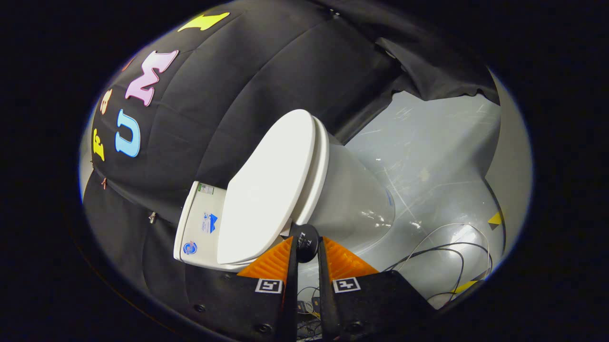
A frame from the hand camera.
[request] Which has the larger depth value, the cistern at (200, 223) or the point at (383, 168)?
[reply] point at (383, 168)
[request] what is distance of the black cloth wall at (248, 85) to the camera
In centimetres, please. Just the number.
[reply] 49.9
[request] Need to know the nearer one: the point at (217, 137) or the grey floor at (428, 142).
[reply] grey floor at (428, 142)
